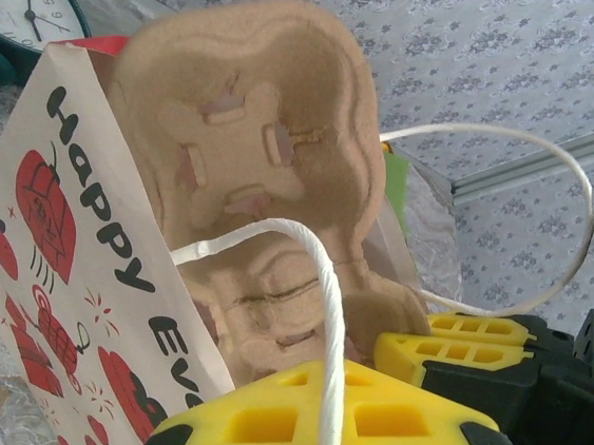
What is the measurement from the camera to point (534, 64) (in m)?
0.583

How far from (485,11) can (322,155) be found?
46.5cm

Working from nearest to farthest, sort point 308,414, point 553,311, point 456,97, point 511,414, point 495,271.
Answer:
point 308,414, point 511,414, point 456,97, point 553,311, point 495,271

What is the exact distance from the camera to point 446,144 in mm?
789

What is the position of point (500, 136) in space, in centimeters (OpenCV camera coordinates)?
(38.3, -16.2, 75.9)

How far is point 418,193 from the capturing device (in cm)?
77.6

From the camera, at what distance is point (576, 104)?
2.177ft

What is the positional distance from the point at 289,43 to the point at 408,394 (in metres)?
0.125

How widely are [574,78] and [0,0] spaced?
2.320ft

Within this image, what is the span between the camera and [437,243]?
777mm

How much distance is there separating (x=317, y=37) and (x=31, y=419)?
32.6 cm

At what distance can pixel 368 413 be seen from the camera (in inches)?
2.73

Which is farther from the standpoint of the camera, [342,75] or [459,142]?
[459,142]

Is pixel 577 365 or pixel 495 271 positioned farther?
pixel 495 271

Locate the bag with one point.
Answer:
(59, 214)

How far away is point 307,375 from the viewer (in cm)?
8.0

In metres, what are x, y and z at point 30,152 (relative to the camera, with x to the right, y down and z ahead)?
(-0.094, -0.025, 0.150)

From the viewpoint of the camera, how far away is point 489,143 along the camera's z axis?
0.784 meters
